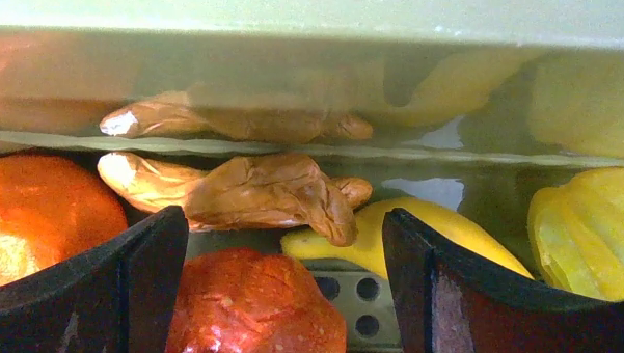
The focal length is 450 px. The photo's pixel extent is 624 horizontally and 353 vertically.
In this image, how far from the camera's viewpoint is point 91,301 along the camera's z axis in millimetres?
82

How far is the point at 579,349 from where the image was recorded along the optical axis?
0.05 meters

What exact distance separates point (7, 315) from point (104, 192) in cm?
10.1

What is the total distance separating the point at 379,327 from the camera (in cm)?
19.5

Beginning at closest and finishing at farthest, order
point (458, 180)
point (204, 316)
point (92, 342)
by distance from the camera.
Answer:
point (92, 342)
point (204, 316)
point (458, 180)

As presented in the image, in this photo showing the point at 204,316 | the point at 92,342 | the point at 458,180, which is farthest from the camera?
the point at 458,180

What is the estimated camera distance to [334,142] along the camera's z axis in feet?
0.47

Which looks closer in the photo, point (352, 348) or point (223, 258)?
point (223, 258)

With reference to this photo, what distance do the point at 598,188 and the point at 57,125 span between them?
0.18 metres

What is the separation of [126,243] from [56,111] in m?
0.03

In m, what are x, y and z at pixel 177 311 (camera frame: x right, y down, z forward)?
(-0.040, 0.040, 0.132)

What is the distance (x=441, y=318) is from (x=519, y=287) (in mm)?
16

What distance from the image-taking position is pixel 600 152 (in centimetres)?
14.4

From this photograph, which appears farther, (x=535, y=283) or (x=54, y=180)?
(x=54, y=180)

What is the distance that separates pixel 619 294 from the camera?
0.15m

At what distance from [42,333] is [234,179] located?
0.09 meters

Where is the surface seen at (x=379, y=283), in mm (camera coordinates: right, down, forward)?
(28, 45, 193)

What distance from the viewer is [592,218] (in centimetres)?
15.6

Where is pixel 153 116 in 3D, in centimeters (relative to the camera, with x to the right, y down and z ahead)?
(-3.9, -1.5, 11.0)

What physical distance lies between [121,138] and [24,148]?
0.109 feet

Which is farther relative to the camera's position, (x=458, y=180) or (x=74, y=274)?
(x=458, y=180)

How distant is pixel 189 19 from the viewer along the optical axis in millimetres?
43

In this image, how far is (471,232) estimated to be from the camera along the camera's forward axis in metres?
0.15
